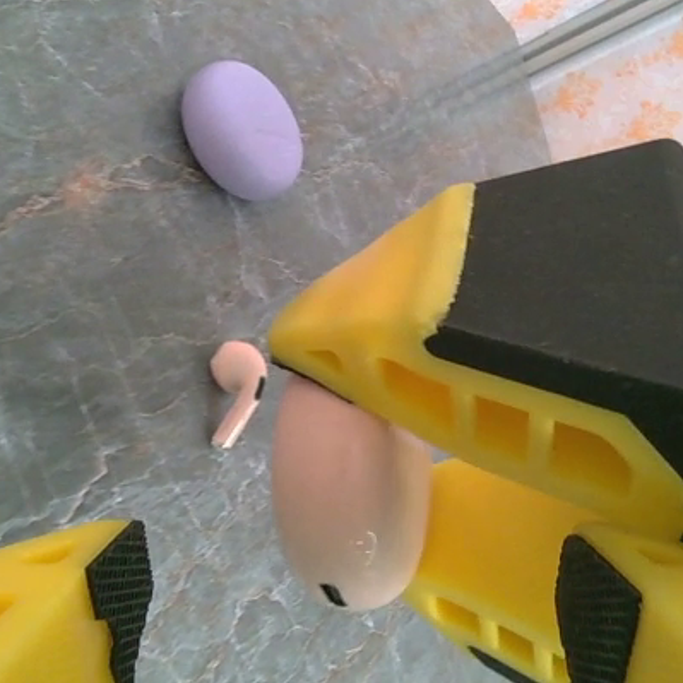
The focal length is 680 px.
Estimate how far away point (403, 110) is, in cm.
39.3
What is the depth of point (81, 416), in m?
0.16
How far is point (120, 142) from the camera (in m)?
0.20
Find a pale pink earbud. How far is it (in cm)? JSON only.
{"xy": [238, 367], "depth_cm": 20.1}
